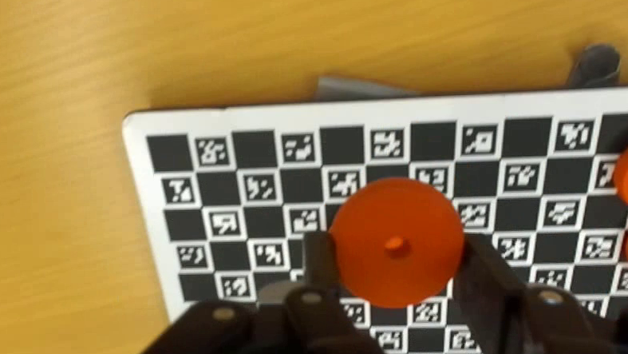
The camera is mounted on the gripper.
Query: Does the gap between the lens and point (517, 71) exceed 20 cm? Reply YES or NO.
Result: YES
Query: Does the gap between the lens and point (21, 108) exceed 13 cm? Reply YES or NO.
Result: YES
Query: Does the gap between the lens and point (416, 217) exceed 13 cm? Reply YES or NO.
Result: YES
Query: Does the gap between the lens and point (607, 196) exceed 20 cm? Reply YES or NO.
Result: YES
